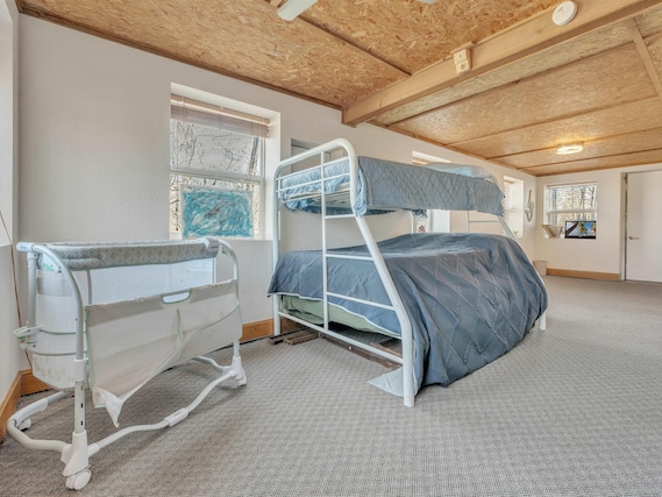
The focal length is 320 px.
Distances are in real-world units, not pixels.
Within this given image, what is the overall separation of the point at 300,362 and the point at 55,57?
231 cm

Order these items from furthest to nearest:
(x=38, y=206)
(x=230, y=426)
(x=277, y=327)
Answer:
(x=277, y=327) → (x=38, y=206) → (x=230, y=426)

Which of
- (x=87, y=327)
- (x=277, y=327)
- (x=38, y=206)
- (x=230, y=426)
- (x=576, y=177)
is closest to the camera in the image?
(x=87, y=327)

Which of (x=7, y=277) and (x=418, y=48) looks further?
(x=418, y=48)

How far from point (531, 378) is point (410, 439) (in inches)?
38.3

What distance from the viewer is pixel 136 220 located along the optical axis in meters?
2.08

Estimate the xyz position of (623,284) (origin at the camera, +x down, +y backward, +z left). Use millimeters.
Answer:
(582, -5006, -4727)

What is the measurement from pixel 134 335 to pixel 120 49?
188cm

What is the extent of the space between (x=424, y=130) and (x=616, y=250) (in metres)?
4.53

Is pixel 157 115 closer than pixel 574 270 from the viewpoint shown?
Yes

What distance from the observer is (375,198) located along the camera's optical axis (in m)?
1.70

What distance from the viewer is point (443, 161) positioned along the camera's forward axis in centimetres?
428

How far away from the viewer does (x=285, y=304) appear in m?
2.67

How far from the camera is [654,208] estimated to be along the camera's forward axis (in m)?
5.17

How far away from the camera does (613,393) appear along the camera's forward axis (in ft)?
5.26

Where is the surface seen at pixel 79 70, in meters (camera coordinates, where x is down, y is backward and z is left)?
(-1.05, -1.91, 1.47)

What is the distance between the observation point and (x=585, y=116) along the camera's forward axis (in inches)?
126

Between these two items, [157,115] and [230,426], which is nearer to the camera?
[230,426]

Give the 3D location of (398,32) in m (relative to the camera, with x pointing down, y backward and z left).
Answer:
(-1.33, -1.94, -0.42)

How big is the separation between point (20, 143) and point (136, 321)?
1.37 meters

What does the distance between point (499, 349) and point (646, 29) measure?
2.14m

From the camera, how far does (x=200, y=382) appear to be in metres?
1.85

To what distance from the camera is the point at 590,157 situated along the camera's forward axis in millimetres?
4853
